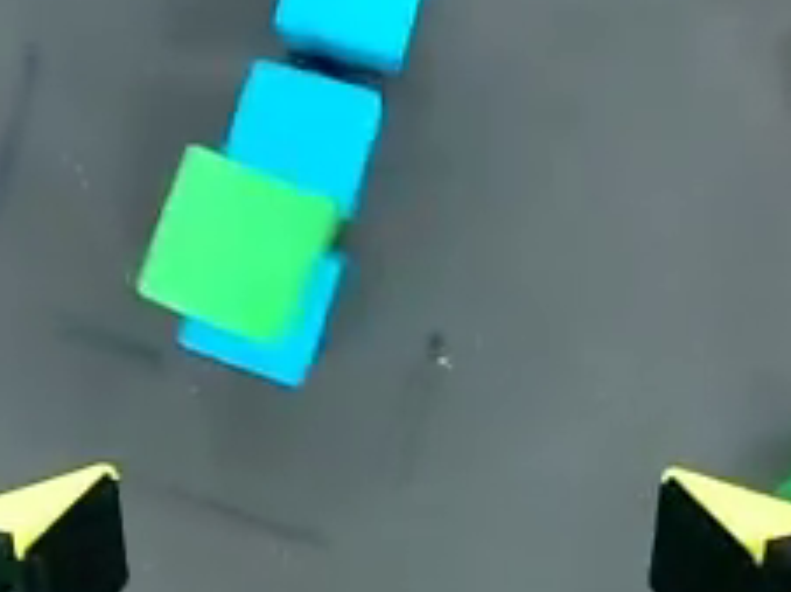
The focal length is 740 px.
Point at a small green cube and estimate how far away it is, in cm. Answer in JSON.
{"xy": [239, 243], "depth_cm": 13.4}
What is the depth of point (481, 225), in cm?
19.2
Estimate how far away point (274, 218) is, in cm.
13.4
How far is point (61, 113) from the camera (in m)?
0.191
